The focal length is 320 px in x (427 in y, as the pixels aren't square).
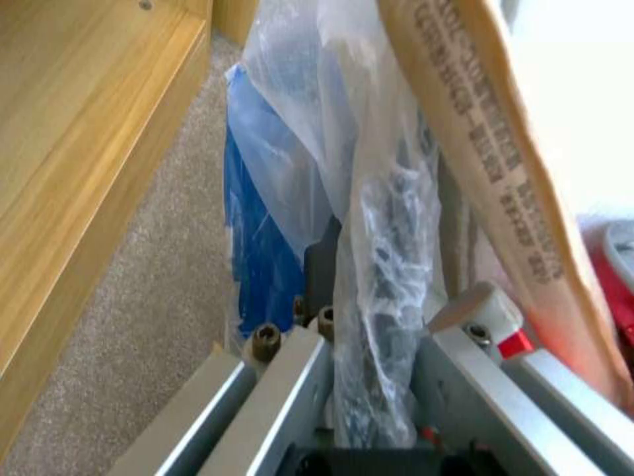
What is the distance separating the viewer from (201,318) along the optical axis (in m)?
0.418

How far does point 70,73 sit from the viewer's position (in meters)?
0.367

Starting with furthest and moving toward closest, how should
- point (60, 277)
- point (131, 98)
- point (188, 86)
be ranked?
point (188, 86), point (131, 98), point (60, 277)

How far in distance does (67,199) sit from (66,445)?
0.629 ft

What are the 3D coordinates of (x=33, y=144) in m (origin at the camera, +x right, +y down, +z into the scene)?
(-0.289, -0.074, 0.326)

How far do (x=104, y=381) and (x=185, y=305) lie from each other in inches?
4.16

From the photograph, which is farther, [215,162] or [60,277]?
[215,162]

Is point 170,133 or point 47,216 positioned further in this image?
point 170,133

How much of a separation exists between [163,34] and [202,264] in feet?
0.814

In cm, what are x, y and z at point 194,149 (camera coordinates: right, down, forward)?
(-18.4, -10.5, 48.8)

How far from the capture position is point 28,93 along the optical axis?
34.4cm

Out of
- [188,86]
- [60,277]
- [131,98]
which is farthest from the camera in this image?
[188,86]

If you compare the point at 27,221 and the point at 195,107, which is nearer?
the point at 27,221

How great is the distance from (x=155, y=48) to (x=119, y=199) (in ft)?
0.551

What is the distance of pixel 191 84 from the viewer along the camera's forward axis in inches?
19.32

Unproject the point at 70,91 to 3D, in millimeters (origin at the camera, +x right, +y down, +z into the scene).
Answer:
(-276, -127, 359)

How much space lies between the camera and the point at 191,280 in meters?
0.428

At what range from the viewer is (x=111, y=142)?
1.160 feet

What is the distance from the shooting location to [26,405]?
1.044ft

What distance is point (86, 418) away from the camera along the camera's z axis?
344mm

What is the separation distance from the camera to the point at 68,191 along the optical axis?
322 mm

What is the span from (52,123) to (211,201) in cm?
19.0

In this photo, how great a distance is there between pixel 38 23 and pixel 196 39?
0.587 ft
